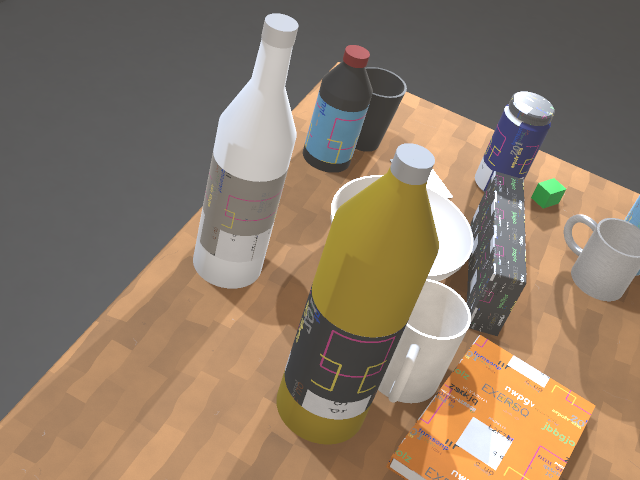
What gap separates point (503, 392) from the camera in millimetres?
908

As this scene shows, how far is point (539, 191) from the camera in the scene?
3.899ft

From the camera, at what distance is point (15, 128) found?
8.277ft

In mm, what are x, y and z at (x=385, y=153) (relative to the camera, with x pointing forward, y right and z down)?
(1201, 88, -117)

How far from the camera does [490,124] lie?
3.124m

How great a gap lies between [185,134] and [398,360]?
1935 millimetres

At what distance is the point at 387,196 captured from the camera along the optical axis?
0.670m

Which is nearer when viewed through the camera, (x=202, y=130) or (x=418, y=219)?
(x=418, y=219)

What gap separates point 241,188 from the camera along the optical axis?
0.860 meters

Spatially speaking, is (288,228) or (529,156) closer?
(288,228)

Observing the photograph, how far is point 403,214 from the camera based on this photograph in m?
0.670

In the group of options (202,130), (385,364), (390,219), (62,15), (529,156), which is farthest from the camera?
(62,15)

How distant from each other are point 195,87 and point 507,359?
6.940 ft

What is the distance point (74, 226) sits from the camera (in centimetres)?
229.4

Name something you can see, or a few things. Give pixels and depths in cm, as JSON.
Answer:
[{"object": "mug", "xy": [425, 350], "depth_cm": 83.9}, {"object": "book", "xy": [493, 423], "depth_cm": 87.5}]

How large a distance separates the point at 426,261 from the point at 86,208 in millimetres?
1804

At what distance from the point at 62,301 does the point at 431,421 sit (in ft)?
4.715

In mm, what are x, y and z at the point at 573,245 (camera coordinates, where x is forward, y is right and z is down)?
(1109, 316, 7)
